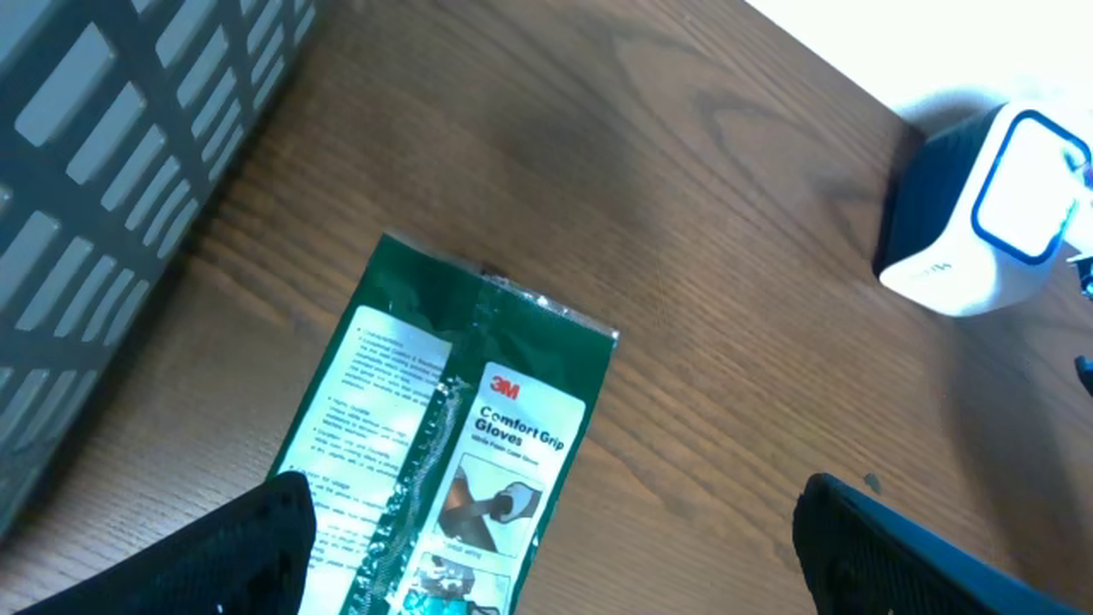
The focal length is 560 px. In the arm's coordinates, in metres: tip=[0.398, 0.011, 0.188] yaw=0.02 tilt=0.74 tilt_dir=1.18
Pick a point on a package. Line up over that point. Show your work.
Package: at (446, 412)
Spot straight below the gripper: (416, 453)
Error right in the picture ≈ 0.013 m
Error up in the picture ≈ 0.019 m
Picture right, in the arm's axes = (cos(yaw), sin(yaw)) = (cos(0.02), sin(0.02)) = (1.000, 0.020)
Picture up, in the arm's axes = (-sin(yaw), cos(yaw)) = (-0.020, 1.000)
Move = error right × picture right + error up × picture up = 0.013 × (1.000, 0.020) + 0.019 × (-0.020, 1.000) = (0.013, 0.019) m
New position = tip + move = (0.398, 0.011) + (0.013, 0.019) = (0.411, 0.030) m
Distance to move = √(0.013² + 0.019²) = 0.023 m
Lined up before the move (within 0.02 m)? 0.023 ≥ 0.02, so no
